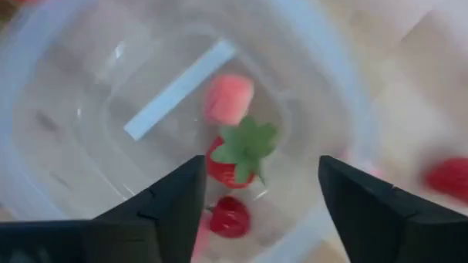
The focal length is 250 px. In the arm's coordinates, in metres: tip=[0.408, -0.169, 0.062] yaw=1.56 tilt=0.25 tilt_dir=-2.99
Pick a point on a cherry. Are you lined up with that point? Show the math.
Cherry: at (229, 216)
Going straight down, the gripper lands at: (266, 145)
Gap right in the image: about -0.023 m
Gap up in the image: about -0.046 m
Image right, in the arm's axes = (cos(yaw), sin(yaw)) = (cos(1.56), sin(1.56)) = (0.011, 1.000)
Image up, in the arm's axes = (-sin(yaw), cos(yaw)) = (-1.000, 0.011)
Move = gap right * image right + gap up * image up = -0.023 * (0.011, 1.000) + (-0.046) * (-1.000, 0.011) = (0.046, -0.024) m
New position = tip + move = (0.408, -0.169) + (0.046, -0.024) = (0.454, -0.193) m
Length of the move = sqrt(0.046^2 + (-0.024)^2) = 0.052 m
Lined up (within 0.02 m)? 0.052 >= 0.02, so no
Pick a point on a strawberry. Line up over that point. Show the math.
Strawberry: at (235, 162)
Going straight down, the gripper lands at: (266, 145)
Gap right in the image: about -0.018 m
Gap up in the image: about -0.008 m
Image right, in the arm's axes = (cos(yaw), sin(yaw)) = (cos(1.56), sin(1.56)) = (0.011, 1.000)
Image up, in the arm's axes = (-sin(yaw), cos(yaw)) = (-1.000, 0.011)
Move = gap right * image right + gap up * image up = -0.018 * (0.011, 1.000) + (-0.008) * (-1.000, 0.011) = (0.008, -0.018) m
New position = tip + move = (0.408, -0.169) + (0.008, -0.018) = (0.416, -0.187) m
Length of the move = sqrt(0.008^2 + (-0.018)^2) = 0.01970 m
Lined up before moving (within 0.02 m)? 0.01970 < 0.02, so yes
